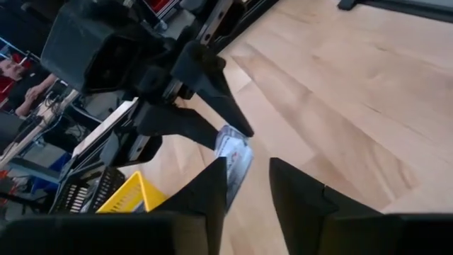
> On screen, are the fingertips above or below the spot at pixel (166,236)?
above
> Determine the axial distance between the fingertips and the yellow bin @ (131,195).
20.1 cm
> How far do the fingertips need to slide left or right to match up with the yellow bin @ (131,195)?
left 16.2 cm
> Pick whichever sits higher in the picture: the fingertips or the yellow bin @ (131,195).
the fingertips
